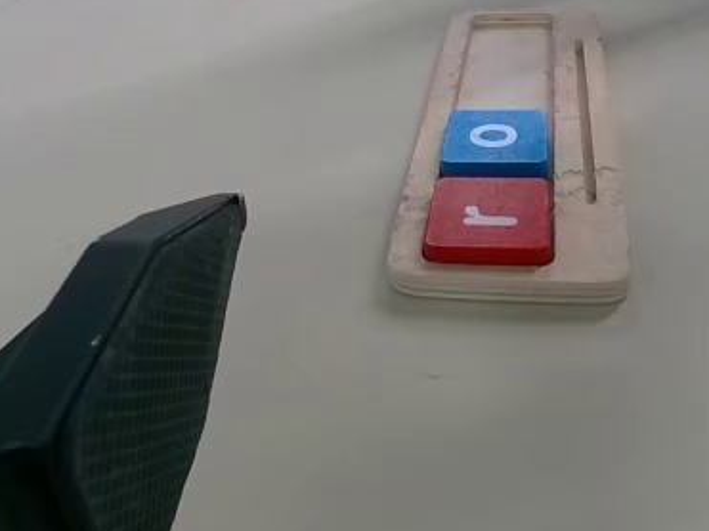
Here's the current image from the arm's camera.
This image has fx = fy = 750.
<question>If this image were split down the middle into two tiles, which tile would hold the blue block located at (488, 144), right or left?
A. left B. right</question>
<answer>B. right</answer>
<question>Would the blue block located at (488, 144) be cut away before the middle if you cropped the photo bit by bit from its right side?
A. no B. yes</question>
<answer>B. yes</answer>
